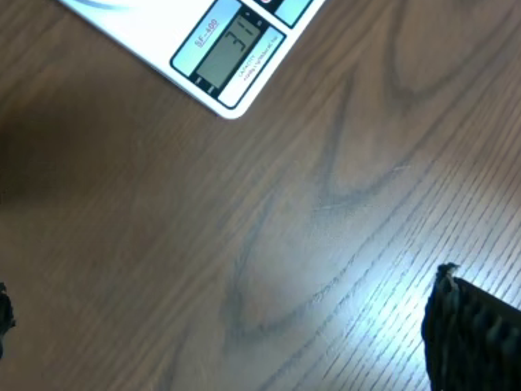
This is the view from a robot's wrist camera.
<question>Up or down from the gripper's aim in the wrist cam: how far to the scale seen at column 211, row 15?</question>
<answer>The scale seen at column 211, row 15 is 0.6 inches up.</answer>
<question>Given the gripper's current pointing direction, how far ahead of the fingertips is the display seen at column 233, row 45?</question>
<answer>9.4 inches in the pointing direction.</answer>
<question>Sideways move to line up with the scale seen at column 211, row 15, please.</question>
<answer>Close to 0.2 inches left.</answer>
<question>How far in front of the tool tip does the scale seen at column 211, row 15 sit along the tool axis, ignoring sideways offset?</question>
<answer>About 9.7 inches.</answer>
